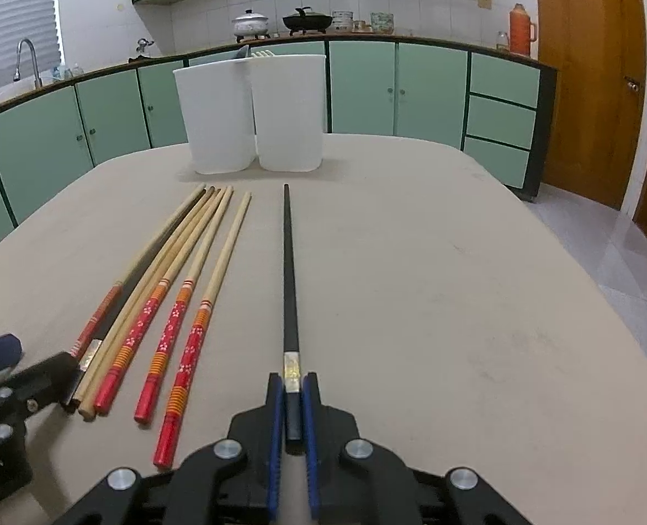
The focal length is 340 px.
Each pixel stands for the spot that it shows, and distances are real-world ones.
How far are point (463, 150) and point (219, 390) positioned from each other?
5.979 feet

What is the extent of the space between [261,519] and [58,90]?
67.77 inches

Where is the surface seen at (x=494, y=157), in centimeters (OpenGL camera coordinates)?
(91.1, 57.4, -158.3)

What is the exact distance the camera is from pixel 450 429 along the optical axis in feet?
0.361

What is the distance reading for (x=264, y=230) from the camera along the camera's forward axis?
233mm

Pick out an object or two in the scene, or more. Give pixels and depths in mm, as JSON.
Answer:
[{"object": "beige table", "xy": [483, 300], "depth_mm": 173}]

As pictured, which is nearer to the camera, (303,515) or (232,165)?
(303,515)

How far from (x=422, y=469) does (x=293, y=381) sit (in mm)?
59

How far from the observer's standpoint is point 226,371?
13.3 centimetres

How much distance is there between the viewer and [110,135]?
138.4cm

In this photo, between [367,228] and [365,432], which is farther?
[367,228]

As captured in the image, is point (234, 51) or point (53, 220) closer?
point (53, 220)

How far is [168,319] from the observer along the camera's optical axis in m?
0.158

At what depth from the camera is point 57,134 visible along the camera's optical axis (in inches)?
42.88

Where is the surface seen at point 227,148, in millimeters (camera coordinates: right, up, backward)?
(-98, 122, -332)

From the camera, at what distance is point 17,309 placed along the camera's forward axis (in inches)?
6.38

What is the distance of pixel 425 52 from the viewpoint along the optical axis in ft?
4.611

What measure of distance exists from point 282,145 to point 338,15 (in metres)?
1.708
